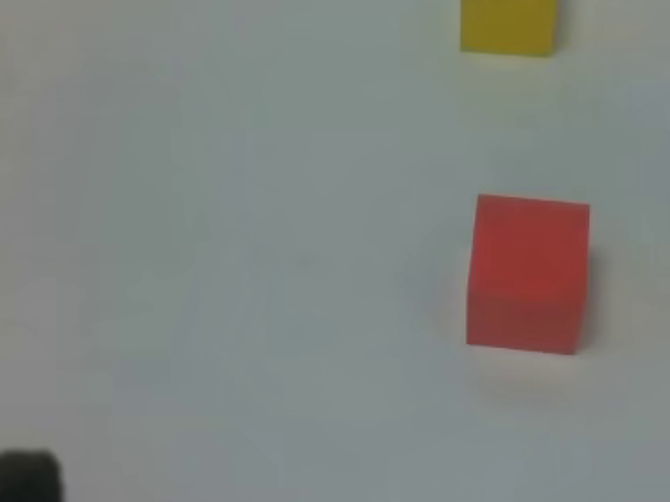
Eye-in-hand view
The photo places the red cube @ [529, 275] at a depth of 36.7 centimetres.
Of point [224, 101] and point [484, 259], the one sitting further away is point [224, 101].
The distance between the lens and point [124, 296] is 42.1 centimetres.
The camera is separated from point [611, 135] by 44.7 centimetres.
